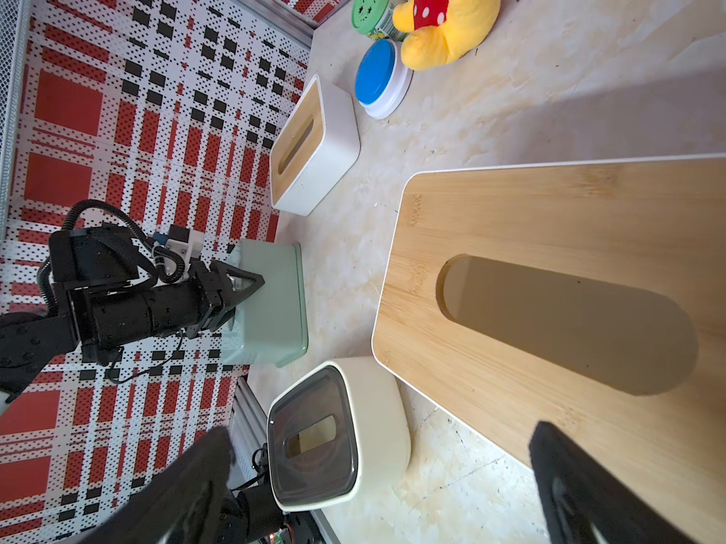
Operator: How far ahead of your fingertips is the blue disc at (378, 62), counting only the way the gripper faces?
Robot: roughly 0.386 m
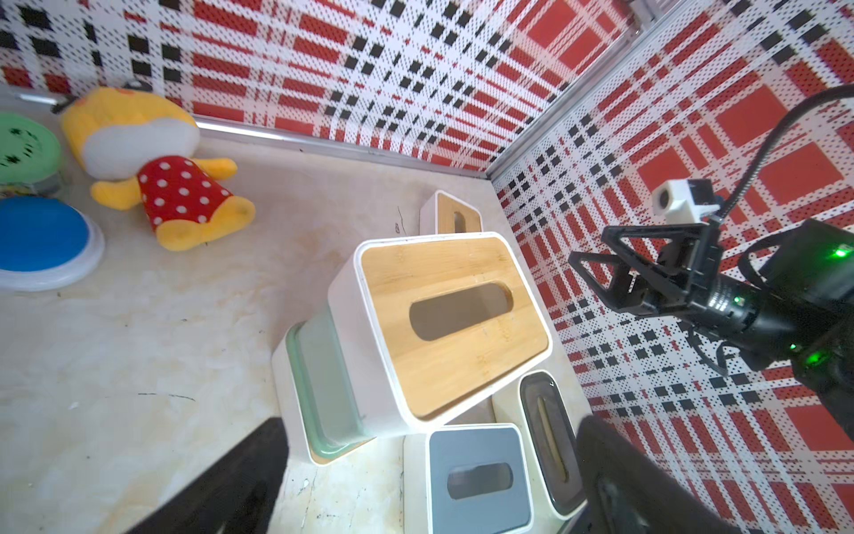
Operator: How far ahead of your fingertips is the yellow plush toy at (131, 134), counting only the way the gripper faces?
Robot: roughly 0.281 m
